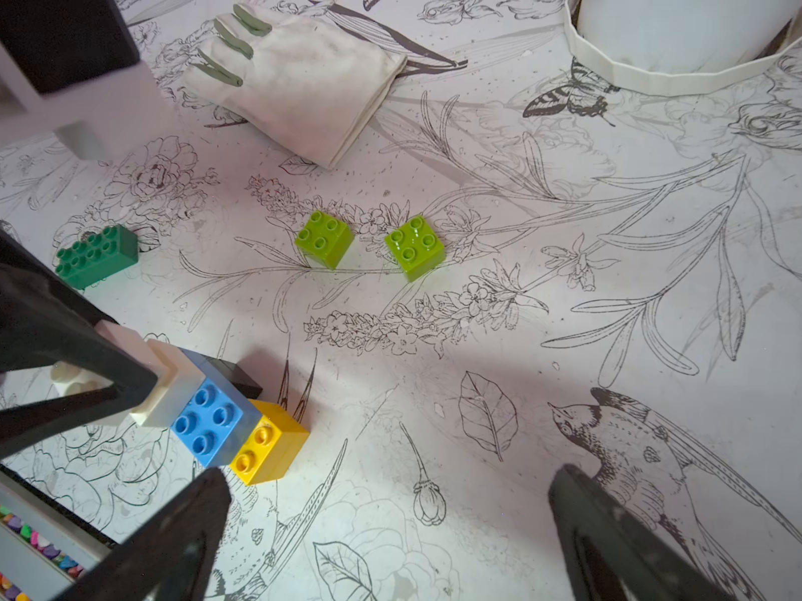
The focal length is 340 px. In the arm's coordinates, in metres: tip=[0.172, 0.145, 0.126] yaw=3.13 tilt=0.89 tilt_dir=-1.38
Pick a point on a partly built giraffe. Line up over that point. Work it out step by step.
Partly built giraffe: pixel (222, 416)
Going straight down, the gripper lands at: (438, 466)
Error right in the image ≈ -0.107 m
Error up in the image ≈ 0.024 m
Image right, in the arm's axes = (cos(yaw), sin(yaw)) = (cos(3.13), sin(3.13)) = (-1.000, 0.012)
Image up, in the arm's axes = (-sin(yaw), cos(yaw)) = (-0.012, -1.000)
Move = error right * image right + error up * image up = -0.107 * (-1.000, 0.012) + 0.024 * (-0.012, -1.000) = (0.107, -0.025) m
Goal = tip + move = (0.172, 0.145) + (0.107, -0.025) = (0.279, 0.120) m
Distance to move = sqrt(0.107^2 + (-0.025)^2) = 0.110 m
Lined up to begin with (within 0.02 m)? 0.110 >= 0.02, so no
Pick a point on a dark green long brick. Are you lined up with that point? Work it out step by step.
Dark green long brick: pixel (95, 255)
Going straight down, the gripper lands at: (438, 466)
Error right in the image ≈ -0.288 m
Error up in the image ≈ 0.153 m
Image right, in the arm's axes = (cos(yaw), sin(yaw)) = (cos(3.13), sin(3.13)) = (-1.000, 0.012)
Image up, in the arm's axes = (-sin(yaw), cos(yaw)) = (-0.012, -1.000)
Move = error right * image right + error up * image up = -0.288 * (-1.000, 0.012) + 0.153 * (-0.012, -1.000) = (0.286, -0.156) m
Goal = tip + move = (0.172, 0.145) + (0.286, -0.156) = (0.458, -0.011) m
Distance to move = sqrt(0.286^2 + (-0.156)^2) = 0.326 m
Lined up (within 0.02 m)? 0.326 >= 0.02, so no
